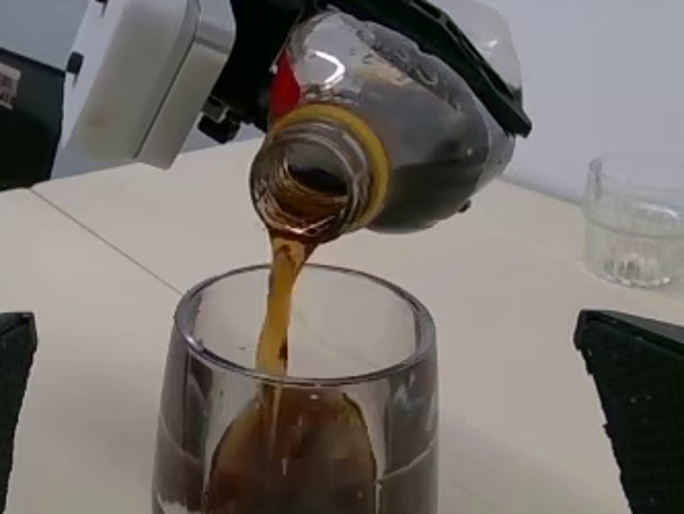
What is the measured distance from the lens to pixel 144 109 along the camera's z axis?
0.17 meters

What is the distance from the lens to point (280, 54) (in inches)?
7.33

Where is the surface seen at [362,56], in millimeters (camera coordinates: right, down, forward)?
(4, -42, 175)

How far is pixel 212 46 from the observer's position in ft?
0.57

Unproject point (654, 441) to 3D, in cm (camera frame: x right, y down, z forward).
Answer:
(3.3, 2.0, 9.1)

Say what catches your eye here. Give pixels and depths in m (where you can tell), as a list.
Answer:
- bottle (391, 138)
- tumbler (648, 218): 0.596 m

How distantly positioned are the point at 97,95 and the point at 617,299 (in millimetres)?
475

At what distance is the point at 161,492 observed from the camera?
20.0cm

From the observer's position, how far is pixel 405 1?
0.20m

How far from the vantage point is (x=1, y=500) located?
8.3 cm

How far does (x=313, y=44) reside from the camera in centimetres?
17.7

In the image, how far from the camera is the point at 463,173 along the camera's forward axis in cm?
18.0
